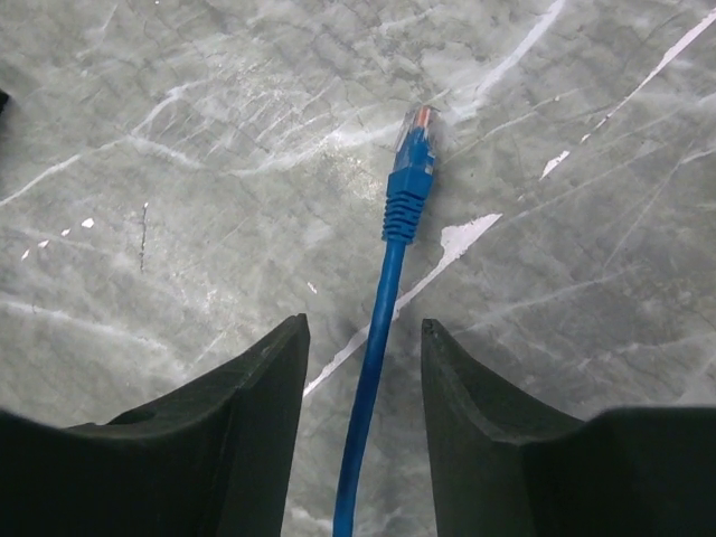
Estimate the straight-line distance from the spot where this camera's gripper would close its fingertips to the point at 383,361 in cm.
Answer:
1.5

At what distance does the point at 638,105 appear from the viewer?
14.7 centimetres

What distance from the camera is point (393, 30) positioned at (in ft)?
0.520

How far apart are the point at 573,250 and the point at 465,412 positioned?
0.099 metres

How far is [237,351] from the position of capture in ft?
0.584

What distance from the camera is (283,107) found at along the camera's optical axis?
6.58 inches

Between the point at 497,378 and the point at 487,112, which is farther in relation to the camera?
the point at 487,112

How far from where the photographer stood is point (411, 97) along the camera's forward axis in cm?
15.9

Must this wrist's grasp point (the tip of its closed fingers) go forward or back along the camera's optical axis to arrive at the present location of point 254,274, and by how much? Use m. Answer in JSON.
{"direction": "forward", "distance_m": 0.025}

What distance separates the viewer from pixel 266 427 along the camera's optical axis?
0.092 m

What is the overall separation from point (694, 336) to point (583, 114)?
79 mm

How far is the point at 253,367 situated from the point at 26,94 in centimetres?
15.7

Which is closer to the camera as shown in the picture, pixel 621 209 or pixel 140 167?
pixel 621 209

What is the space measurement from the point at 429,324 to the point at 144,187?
0.115 metres

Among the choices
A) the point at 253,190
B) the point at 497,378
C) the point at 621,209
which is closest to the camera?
the point at 497,378

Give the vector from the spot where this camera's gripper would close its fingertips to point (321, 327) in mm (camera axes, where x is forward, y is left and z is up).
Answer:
(22, 14, -3)

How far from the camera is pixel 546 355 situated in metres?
0.159

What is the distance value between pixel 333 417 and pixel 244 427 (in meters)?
0.100

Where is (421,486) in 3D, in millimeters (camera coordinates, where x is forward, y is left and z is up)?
(170, -22, -77)

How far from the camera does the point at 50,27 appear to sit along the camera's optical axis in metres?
0.180

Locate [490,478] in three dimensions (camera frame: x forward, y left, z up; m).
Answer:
(0.048, -0.013, -0.021)

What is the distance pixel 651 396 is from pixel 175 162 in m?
0.181

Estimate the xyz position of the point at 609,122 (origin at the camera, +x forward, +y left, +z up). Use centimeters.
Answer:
(14.9, -7.9, 4.6)

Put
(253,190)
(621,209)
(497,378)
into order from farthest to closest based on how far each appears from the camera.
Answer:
(253,190)
(621,209)
(497,378)

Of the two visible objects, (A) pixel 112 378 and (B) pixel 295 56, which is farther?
(A) pixel 112 378

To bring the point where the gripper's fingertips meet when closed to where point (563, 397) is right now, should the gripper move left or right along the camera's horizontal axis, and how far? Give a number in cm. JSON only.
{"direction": "right", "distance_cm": 6.8}

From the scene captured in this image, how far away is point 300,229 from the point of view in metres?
0.170
